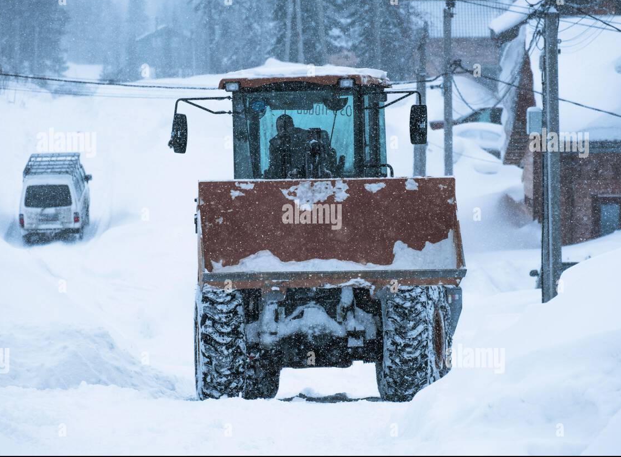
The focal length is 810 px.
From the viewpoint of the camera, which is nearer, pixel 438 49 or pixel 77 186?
pixel 77 186

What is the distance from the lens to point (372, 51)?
161 ft

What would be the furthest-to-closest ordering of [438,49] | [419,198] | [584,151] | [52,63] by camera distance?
[52,63] → [438,49] → [584,151] → [419,198]

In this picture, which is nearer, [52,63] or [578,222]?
[578,222]

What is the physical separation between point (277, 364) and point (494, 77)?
167 feet

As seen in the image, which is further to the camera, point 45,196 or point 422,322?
point 45,196

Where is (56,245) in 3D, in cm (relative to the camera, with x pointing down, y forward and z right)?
(55, 2584, -806)

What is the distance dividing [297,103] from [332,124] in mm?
405

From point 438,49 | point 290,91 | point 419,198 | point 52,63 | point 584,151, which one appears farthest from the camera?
point 52,63

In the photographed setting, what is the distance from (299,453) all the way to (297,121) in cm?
395

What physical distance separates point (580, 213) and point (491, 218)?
186 inches

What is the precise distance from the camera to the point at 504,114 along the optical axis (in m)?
30.6

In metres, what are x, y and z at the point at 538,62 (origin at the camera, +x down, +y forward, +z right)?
(-5.30, 26.15, 7.29)

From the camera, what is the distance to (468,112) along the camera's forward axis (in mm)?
47090

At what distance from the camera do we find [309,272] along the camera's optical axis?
6.65m

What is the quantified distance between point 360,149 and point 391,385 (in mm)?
2431

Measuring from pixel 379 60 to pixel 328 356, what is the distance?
143 ft

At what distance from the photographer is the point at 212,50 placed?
205 ft

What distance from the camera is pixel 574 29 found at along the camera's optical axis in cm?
2936

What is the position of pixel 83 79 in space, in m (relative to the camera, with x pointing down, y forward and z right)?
(-11.13, 61.08, -16.94)

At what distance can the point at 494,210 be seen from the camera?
3075cm

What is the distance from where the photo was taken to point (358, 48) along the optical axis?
49381 millimetres

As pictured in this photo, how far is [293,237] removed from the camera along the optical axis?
671 centimetres
